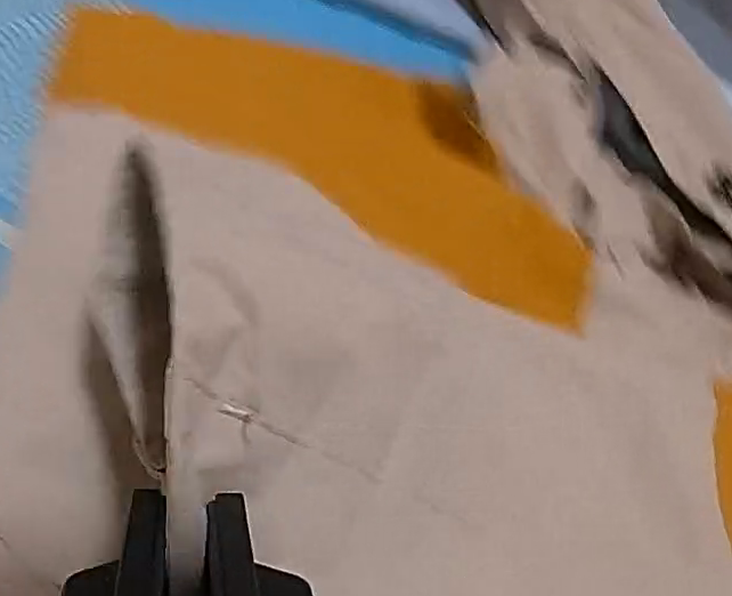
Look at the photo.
Give me the depth of the surface at x=347, y=564. In inches, please. Roughly is fine. Number only.
Answer: 8
Give me the depth of the surface at x=585, y=77. In inches, please. Roughly is fine. Number only.
Answer: 14
Give me the depth of the surface at x=674, y=187. In inches, please. Roughly is fine. Number only.
Answer: 16
Give me the depth of the surface at x=649, y=387. In inches, please. Roughly is fine. Number only.
Answer: 13
Give me the depth of the surface at x=432, y=179. In inches, please. Roughly is fine. Number only.
Answer: 12
Give me the depth of the surface at x=499, y=89. In inches, please. Roughly is fine. Number only.
Answer: 13
